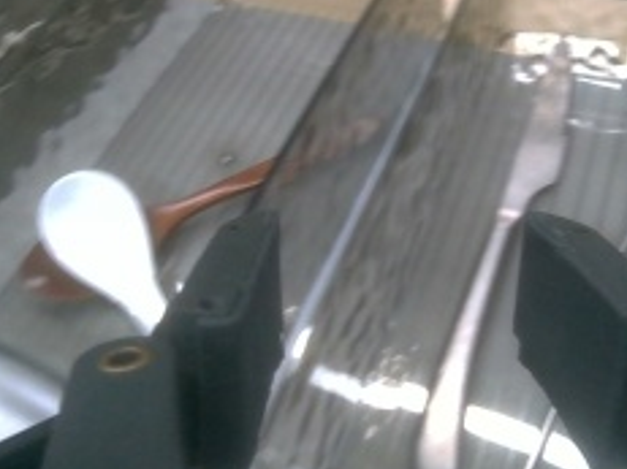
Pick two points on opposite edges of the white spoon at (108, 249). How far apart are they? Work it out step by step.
Real size ≈ 3.8 cm
Edges: (81, 277), (143, 216)
Size in pixels = √((143 - 81)² + (277 - 216)²) = 87 px
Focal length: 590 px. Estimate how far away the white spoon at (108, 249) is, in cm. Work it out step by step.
Distance = focal length × real size / size in pixels = 590 × 3.8 / 87 = 25.8 cm
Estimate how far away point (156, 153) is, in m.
0.319
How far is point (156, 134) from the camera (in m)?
0.326
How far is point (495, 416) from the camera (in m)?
0.218
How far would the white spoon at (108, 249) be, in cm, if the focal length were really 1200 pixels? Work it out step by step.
Distance = focal length × real size / size in pixels = 1200 × 3.8 / 87 = 52.4 cm
